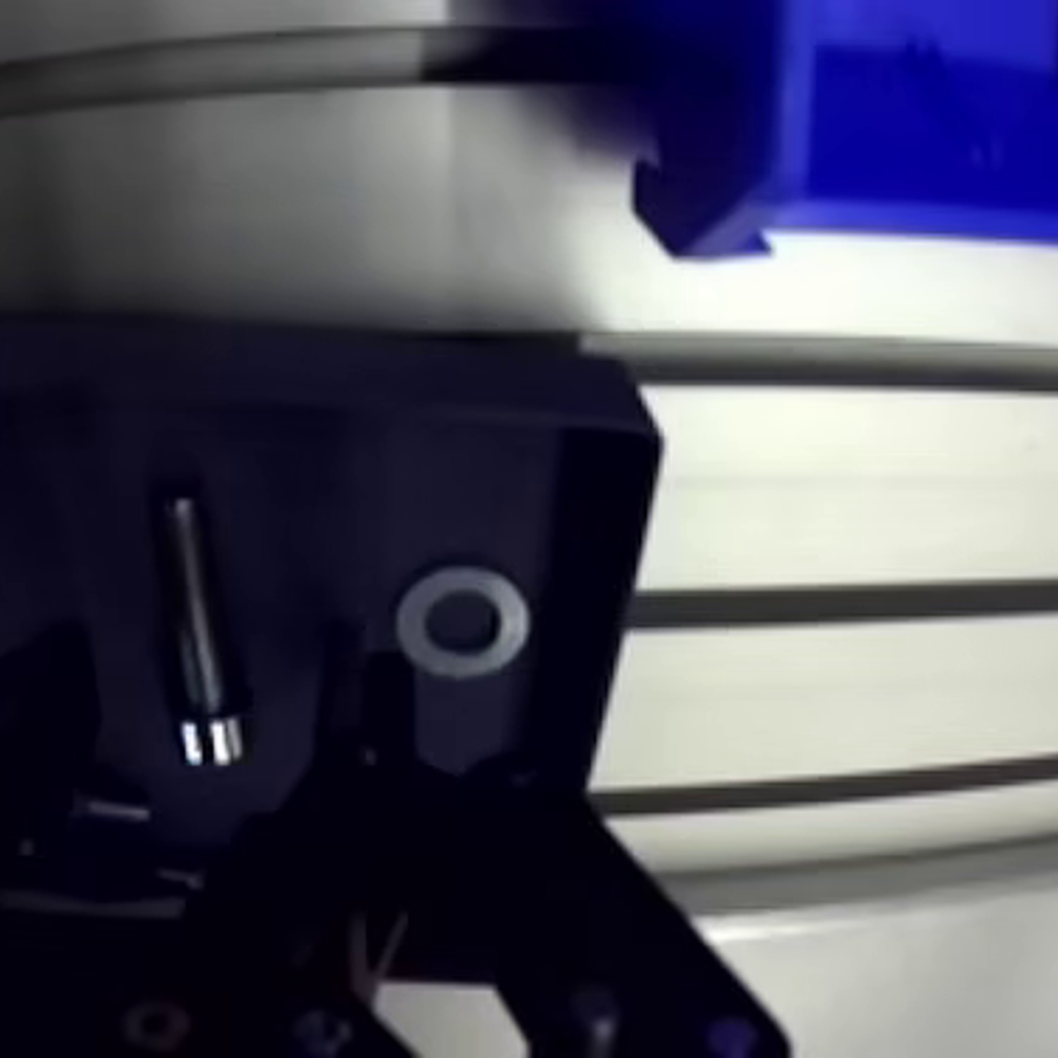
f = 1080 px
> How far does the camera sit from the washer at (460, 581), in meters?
Estimated at 0.185 meters.
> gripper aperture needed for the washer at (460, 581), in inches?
I'd put it at 0.9 inches.
